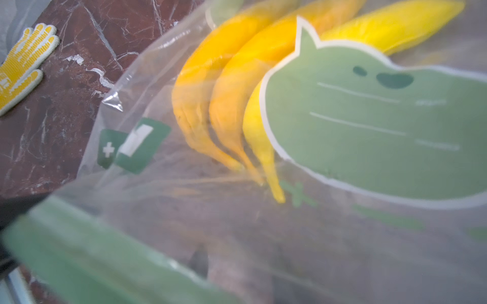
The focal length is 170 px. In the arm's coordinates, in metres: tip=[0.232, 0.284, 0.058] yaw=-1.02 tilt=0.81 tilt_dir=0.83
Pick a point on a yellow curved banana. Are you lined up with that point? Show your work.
Yellow curved banana: at (399, 25)
Spot straight below the gripper: (256, 238)
Offset right in the picture ≈ 0.107 m
Offset up in the picture ≈ 0.130 m
Picture right, in the arm's axes = (cos(yaw), sin(yaw)) = (cos(-1.02), sin(-1.02)) = (0.523, -0.852)
Picture up, in the arm's axes = (-sin(yaw), cos(yaw)) = (0.852, 0.523)
Move = offset right × picture right + offset up × picture up = 0.107 × (0.523, -0.852) + 0.130 × (0.852, 0.523) = (0.167, -0.023) m
New position = tip + move = (0.232, 0.284) + (0.167, -0.023) = (0.399, 0.261) m
Length of the move = √(0.167² + (-0.023)²) = 0.169 m
Lined up (within 0.02 m)? 0.169 ≥ 0.02, so no
